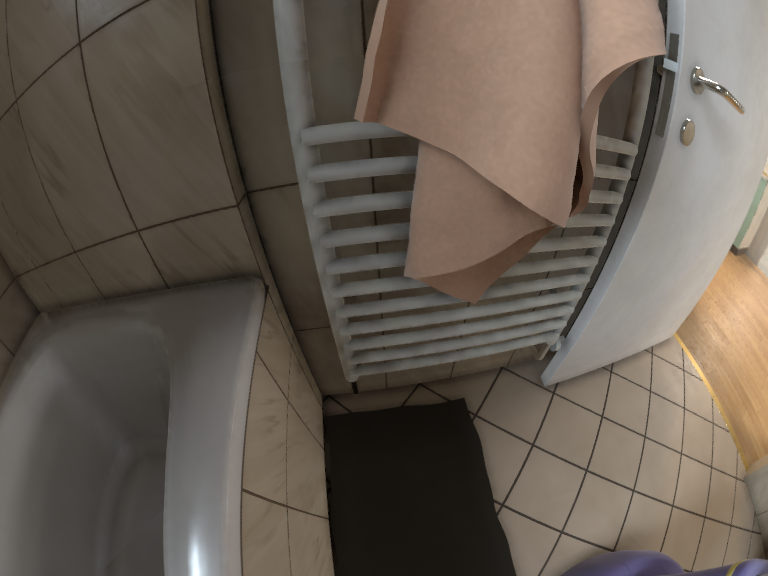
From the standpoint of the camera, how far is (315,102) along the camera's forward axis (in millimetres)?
341

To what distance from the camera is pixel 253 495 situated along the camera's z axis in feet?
0.90

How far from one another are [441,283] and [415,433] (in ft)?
1.69

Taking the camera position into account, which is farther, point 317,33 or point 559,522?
point 559,522

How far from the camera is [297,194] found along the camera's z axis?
0.43 m

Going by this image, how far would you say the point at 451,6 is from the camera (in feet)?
0.54

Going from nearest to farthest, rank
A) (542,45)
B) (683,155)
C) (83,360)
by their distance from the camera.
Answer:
(542,45) < (683,155) < (83,360)

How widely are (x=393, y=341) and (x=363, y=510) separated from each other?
1.509 feet

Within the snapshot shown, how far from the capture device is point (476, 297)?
1.563 feet

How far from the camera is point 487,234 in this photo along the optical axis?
304mm

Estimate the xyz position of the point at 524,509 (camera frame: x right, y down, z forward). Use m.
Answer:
(0.364, 0.574, 0.556)

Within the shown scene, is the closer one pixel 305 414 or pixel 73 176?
pixel 73 176

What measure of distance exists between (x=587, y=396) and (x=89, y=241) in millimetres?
1359

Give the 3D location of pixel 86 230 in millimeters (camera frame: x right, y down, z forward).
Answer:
(-535, -103, 333)

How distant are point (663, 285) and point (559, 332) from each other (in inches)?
14.75

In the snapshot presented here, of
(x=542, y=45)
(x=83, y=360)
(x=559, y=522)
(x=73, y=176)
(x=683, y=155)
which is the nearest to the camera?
(x=542, y=45)

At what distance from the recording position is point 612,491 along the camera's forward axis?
52.6 centimetres

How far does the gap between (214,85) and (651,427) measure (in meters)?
1.39

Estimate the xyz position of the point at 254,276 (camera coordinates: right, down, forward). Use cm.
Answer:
(-21.9, -1.9, 46.8)

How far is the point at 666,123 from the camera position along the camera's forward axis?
0.28m

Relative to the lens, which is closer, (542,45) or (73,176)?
(542,45)

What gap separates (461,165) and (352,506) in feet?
2.50

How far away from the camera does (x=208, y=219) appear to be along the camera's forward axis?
1.259 ft
